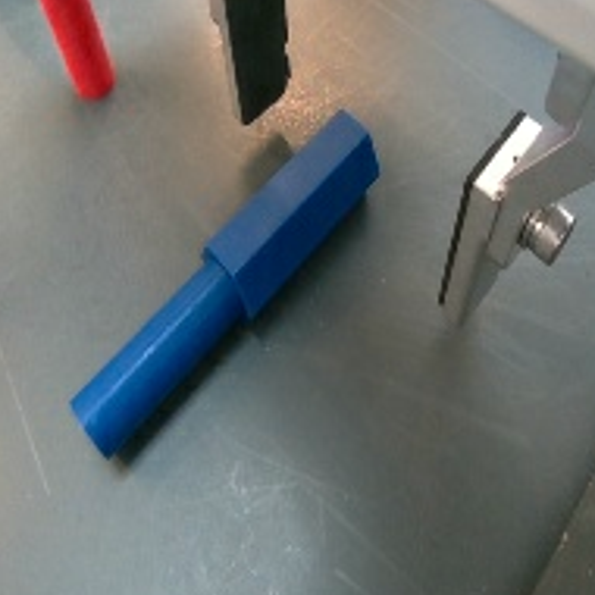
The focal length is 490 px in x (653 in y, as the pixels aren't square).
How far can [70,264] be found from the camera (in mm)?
159

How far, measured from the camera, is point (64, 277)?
6.17 inches

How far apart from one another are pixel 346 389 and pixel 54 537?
79 millimetres

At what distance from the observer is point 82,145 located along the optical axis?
0.588 ft

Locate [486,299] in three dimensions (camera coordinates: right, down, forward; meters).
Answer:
(0.058, 0.000, 0.145)

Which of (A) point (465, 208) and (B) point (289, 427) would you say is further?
(B) point (289, 427)

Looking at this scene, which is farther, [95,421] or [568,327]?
[568,327]

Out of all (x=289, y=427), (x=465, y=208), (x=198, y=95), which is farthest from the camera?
(x=198, y=95)

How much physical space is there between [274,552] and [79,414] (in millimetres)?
53

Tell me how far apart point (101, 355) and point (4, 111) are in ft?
0.312

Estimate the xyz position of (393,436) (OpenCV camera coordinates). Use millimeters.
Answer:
(26, 28, 130)

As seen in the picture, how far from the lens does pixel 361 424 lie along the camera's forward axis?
0.132 meters

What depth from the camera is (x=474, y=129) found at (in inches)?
6.79

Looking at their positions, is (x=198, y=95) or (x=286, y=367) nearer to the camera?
(x=286, y=367)

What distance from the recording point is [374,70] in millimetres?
187

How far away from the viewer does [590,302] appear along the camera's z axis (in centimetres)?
14.3

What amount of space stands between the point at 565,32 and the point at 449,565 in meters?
0.093

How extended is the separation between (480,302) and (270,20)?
96 millimetres

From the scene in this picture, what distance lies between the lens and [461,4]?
0.201 metres

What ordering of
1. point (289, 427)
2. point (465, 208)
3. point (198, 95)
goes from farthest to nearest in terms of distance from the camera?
point (198, 95), point (289, 427), point (465, 208)

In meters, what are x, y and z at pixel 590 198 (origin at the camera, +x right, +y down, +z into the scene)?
(0.099, -0.025, 0.158)

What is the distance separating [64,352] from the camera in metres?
0.146

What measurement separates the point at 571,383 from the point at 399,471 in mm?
53
